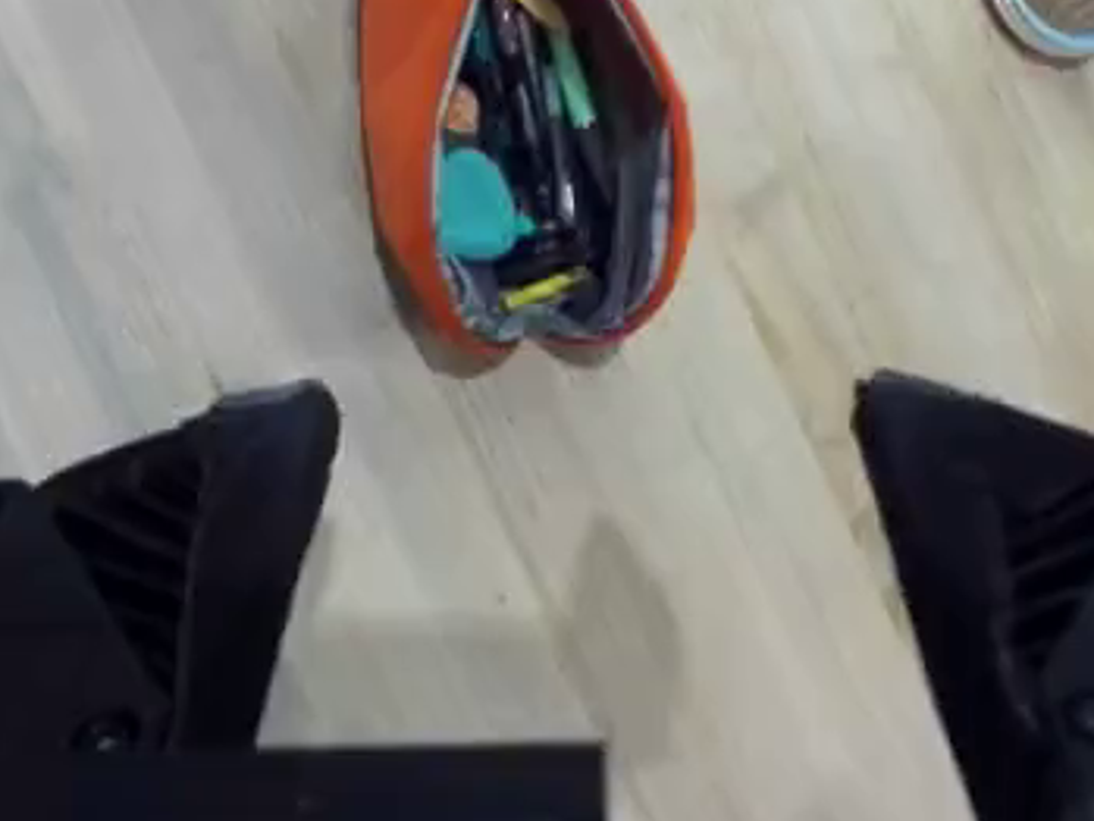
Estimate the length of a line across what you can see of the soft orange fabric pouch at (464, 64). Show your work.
Real size ≈ 10.9 cm
Endpoints: (361, 75), (657, 46)
Size in the image = √((657 - 361)² + (75 - 46)²) = 297 px
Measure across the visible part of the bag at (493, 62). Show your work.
Real size ≈ 10.8 cm
Endpoints: (361, 76), (654, 46)
Size in the image = √((654 - 361)² + (76 - 46)²) = 295 px
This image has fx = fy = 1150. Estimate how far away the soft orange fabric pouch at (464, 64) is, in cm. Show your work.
Distance from the camera = focal length · real size / size in the image = 1150 · 10.9 / 297 = 42.2 cm
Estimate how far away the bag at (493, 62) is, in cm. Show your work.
Distance from the camera = focal length · real size / size in the image = 1150 · 10.8 / 295 = 42.1 cm
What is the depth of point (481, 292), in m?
0.42
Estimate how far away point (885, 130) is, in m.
0.53
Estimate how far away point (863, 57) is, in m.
0.53
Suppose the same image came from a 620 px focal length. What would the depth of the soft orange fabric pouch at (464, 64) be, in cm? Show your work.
Distance from the camera = focal length · real size / size in the image = 620 · 10.9 / 297 = 22.8 cm
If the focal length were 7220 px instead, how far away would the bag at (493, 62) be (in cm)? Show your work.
Distance from the camera = focal length · real size / size in the image = 7220 · 10.8 / 295 = 264.3 cm
